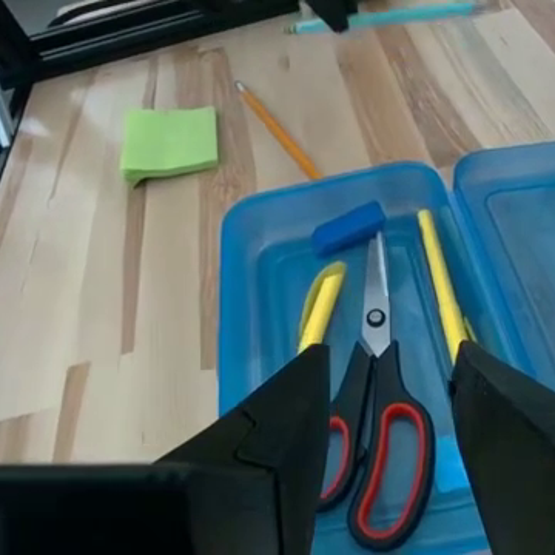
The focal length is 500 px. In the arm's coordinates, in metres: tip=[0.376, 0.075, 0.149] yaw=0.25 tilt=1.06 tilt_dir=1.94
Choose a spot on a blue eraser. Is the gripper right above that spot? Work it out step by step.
Blue eraser: at (347, 228)
Going straight down, the gripper lands at: (441, 530)
Error right in the image ≈ -0.038 m
Error up in the image ≈ 0.178 m
Image right, in the arm's axes = (cos(yaw), sin(yaw)) = (cos(0.25), sin(0.25)) = (0.969, 0.247)
Image up, in the arm's axes = (-sin(yaw), cos(yaw)) = (-0.247, 0.969)
Move = error right × image right + error up × image up = -0.038 × (0.969, 0.247) + 0.178 × (-0.247, 0.969) = (-0.081, 0.163) m
New position = tip + move = (0.376, 0.075) + (-0.081, 0.163) = (0.295, 0.238) m
Distance to move = √((-0.081)² + 0.163²) = 0.182 m
Lined up (within 0.02 m)? 0.182 ≥ 0.02, so no
